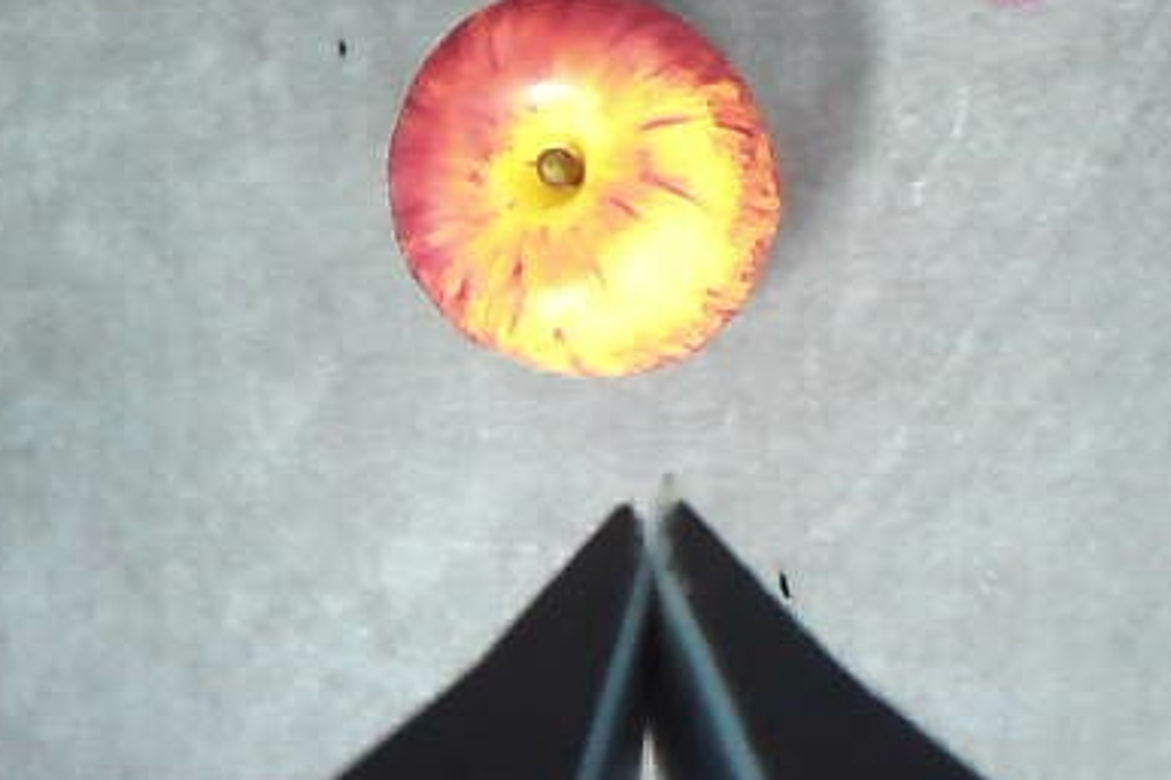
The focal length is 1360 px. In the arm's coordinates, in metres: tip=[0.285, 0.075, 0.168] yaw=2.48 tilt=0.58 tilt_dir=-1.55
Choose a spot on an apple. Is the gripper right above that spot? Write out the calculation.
Apple: pixel (580, 186)
Going straight down, the gripper lands at: (949, 453)
Error right in the picture ~ -0.055 m
Error up in the picture ~ 0.050 m
Picture right, in the arm's axes = (cos(yaw), sin(yaw)) = (cos(2.48), sin(2.48)) = (-0.789, 0.614)
Picture up, in the arm's axes = (-sin(yaw), cos(yaw)) = (-0.614, -0.789)
Move = error right * picture right + error up * picture up = -0.055 * (-0.789, 0.614) + 0.050 * (-0.614, -0.789) = (0.013, -0.073) m
Goal = tip + move = (0.285, 0.075) + (0.013, -0.073) = (0.298, 0.002) m
Length of the move = sqrt(0.013**2 + (-0.073)**2) = 0.074 m
Lined up (within 0.02 m)? 0.074 >= 0.02, so no
